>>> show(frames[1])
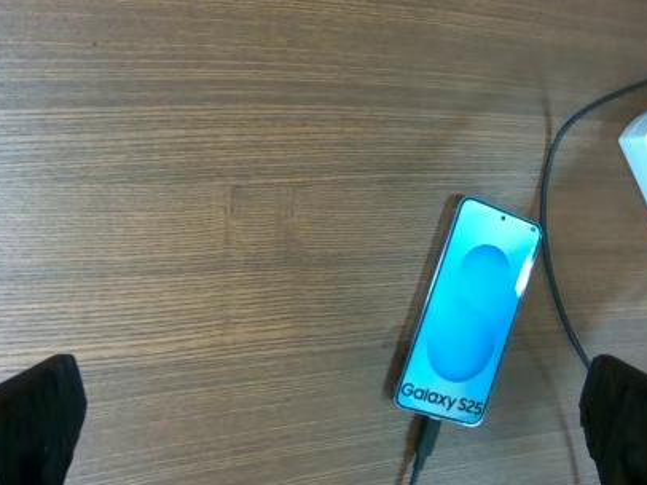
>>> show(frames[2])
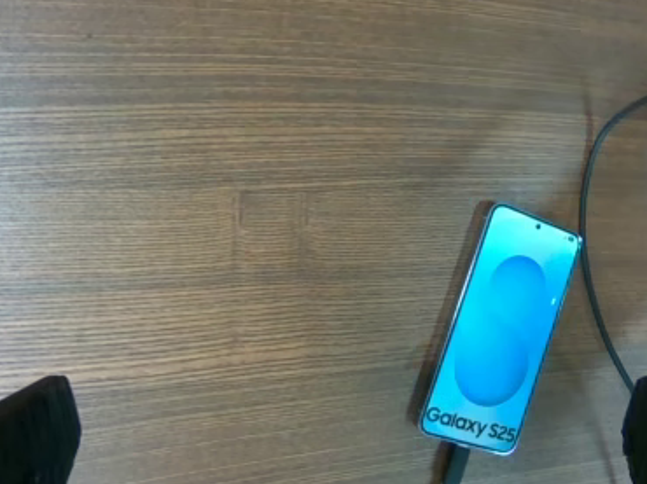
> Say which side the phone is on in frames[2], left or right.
Right
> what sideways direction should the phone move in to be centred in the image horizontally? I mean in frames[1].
Left
